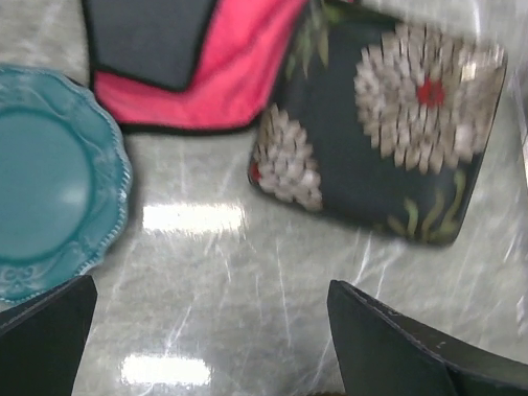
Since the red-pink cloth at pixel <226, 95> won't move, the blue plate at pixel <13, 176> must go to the right in the image to meet it.
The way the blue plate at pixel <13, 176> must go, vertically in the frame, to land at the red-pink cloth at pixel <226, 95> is up.
